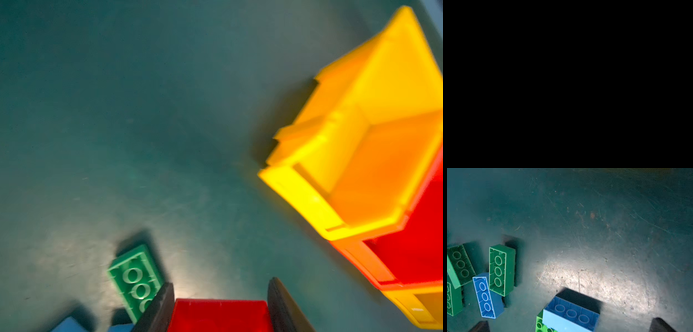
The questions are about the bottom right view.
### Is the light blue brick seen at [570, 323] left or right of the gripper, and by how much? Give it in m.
Maybe 0.011 m right.

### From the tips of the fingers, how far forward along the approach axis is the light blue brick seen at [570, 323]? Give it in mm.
Around 61 mm to go.

